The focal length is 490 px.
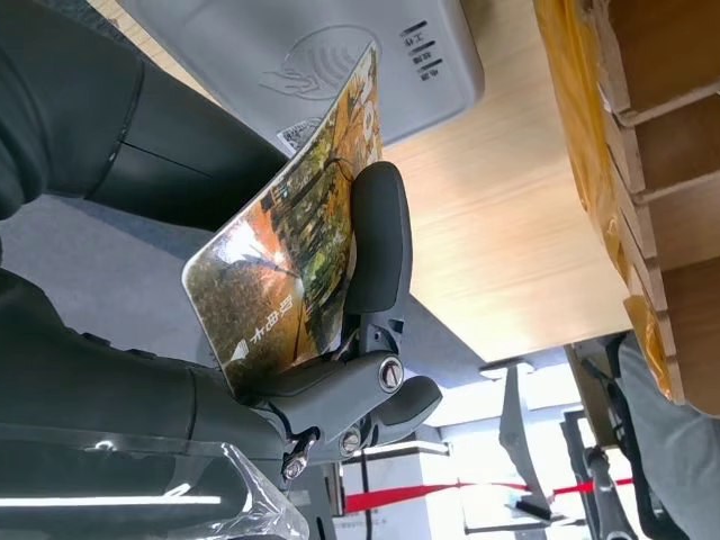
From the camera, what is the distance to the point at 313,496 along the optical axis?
102.2 cm

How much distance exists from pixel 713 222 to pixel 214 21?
7.93 inches

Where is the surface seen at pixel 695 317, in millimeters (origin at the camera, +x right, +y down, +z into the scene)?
(141, 20, 208)

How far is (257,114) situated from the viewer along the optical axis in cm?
17.2

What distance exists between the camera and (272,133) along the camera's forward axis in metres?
0.18

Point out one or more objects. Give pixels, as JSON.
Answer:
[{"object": "card reader", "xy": [311, 51]}]

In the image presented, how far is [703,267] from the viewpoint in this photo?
0.21 metres

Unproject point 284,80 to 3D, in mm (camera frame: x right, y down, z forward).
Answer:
(-26, -64, 162)

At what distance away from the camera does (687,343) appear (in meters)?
0.20

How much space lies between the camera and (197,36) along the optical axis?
0.471 feet

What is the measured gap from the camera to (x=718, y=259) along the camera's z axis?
21.4 centimetres

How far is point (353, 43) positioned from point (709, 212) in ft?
0.51

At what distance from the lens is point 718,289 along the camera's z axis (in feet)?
0.69
